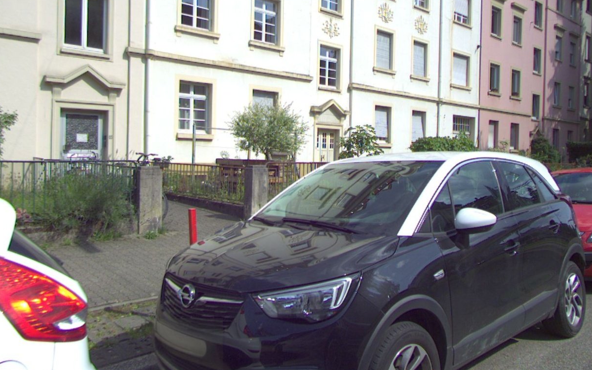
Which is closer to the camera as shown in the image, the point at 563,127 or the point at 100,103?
the point at 100,103

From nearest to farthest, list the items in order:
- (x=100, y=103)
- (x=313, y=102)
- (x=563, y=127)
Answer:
(x=100, y=103) < (x=313, y=102) < (x=563, y=127)

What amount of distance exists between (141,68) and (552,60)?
30.8 meters

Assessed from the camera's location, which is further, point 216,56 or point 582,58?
point 582,58

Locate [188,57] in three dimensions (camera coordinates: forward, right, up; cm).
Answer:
(1460, -332, 379)

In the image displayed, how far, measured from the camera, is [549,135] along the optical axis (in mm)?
34391

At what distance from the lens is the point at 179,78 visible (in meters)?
14.5

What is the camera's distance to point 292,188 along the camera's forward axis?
4.08m

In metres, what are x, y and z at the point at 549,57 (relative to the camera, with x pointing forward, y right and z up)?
(34.04, 17.25, 8.42)

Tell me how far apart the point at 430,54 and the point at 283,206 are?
21919 millimetres

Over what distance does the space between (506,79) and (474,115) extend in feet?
13.7

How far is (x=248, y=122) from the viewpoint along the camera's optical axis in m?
12.1

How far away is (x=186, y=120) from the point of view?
50.7 feet

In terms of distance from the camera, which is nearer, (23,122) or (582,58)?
(23,122)

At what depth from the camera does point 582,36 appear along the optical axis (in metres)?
38.2

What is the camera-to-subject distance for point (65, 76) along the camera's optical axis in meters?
12.1

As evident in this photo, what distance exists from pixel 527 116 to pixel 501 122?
3.55 metres

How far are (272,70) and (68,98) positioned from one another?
23.3ft

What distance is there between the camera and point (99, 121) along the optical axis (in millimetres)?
13259

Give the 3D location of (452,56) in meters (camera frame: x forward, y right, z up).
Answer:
(25.37, 8.03, 6.41)

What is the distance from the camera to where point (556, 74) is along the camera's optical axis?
35041 mm

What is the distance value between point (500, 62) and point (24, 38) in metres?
25.9

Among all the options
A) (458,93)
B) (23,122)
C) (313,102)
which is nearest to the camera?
(23,122)
